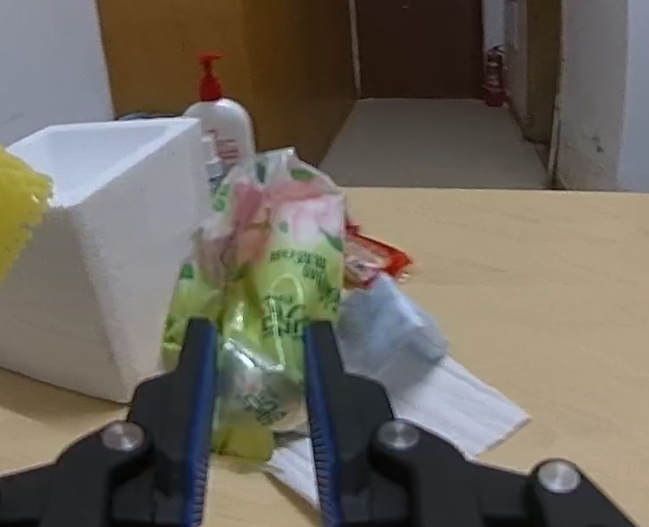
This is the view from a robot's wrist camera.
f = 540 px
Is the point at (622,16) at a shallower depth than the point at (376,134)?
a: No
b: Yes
b
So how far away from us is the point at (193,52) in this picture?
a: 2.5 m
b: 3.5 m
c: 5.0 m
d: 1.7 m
d
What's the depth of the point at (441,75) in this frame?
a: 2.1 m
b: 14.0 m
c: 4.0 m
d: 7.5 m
c
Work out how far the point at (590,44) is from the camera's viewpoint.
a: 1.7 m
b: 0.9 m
a
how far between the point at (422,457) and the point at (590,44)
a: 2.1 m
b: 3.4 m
a
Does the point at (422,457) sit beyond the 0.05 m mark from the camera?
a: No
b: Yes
b
